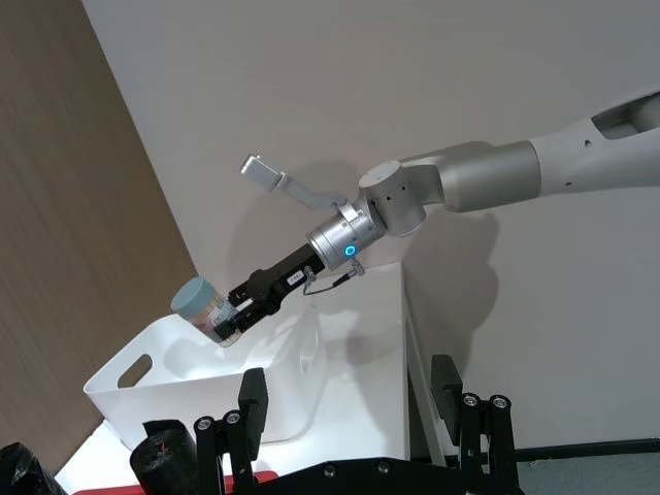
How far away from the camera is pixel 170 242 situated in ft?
2.973

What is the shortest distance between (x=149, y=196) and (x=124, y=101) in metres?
0.198

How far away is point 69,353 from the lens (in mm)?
624

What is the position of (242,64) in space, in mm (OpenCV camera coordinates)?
(-171, -341, 775)

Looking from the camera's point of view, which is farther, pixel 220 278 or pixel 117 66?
pixel 220 278

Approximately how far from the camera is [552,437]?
1090mm

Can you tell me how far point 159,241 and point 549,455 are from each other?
1.174 metres

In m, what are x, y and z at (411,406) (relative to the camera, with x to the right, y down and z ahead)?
(0.210, 0.430, 1.061)

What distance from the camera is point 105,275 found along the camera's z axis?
2.363 feet

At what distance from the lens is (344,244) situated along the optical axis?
485 millimetres

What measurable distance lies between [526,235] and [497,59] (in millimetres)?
361

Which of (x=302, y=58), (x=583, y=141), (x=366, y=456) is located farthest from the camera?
(x=302, y=58)

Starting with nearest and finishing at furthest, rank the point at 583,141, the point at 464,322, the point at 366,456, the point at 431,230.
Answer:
the point at 583,141
the point at 366,456
the point at 431,230
the point at 464,322

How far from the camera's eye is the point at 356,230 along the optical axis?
0.485 meters

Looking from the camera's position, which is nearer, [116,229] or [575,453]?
[116,229]

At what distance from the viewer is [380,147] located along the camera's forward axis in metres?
0.815

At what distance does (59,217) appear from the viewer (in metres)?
0.652

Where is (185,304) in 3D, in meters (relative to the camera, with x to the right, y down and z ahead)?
(-0.160, 0.068, 0.443)

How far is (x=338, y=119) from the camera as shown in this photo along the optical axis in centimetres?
80.0

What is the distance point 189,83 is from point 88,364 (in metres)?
0.546

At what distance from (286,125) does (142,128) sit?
0.308 meters

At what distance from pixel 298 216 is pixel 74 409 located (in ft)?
1.732

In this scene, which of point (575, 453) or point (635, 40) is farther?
point (575, 453)
